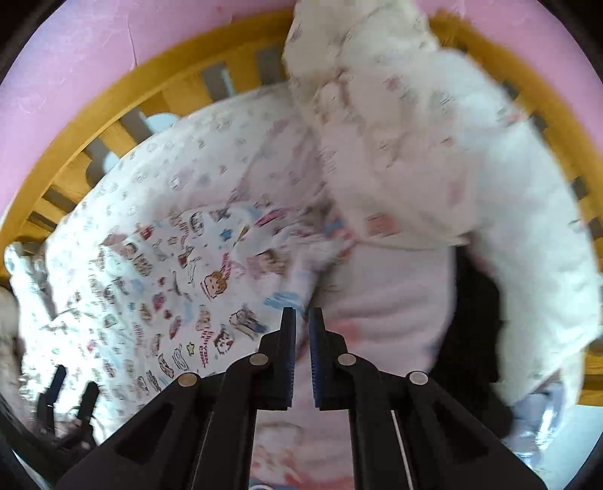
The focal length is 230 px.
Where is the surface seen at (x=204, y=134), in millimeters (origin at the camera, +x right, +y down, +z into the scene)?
(-169, -202, 334)

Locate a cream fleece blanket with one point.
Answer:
[414,132]

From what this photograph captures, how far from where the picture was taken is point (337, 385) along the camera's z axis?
6.7 cm

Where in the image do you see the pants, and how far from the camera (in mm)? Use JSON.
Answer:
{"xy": [169, 286], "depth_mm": 279}

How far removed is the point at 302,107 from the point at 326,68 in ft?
0.278

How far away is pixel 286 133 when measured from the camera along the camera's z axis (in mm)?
329

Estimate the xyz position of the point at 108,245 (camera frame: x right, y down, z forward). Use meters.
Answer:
(-0.322, -0.008, 0.279)

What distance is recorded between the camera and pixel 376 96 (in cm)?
21.6

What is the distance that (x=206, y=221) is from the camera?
302 mm

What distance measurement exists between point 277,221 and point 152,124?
1.119 feet

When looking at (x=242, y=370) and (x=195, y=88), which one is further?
(x=195, y=88)

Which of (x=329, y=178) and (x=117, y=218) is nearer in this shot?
(x=329, y=178)

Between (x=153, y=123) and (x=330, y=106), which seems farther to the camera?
(x=153, y=123)

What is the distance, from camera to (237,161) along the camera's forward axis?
318mm

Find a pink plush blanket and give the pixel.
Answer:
[384, 302]

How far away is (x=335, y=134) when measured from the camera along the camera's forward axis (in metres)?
0.250

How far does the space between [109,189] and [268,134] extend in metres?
0.337

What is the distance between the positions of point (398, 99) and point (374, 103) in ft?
0.100

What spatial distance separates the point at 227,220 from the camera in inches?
11.78

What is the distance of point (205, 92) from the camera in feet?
1.073
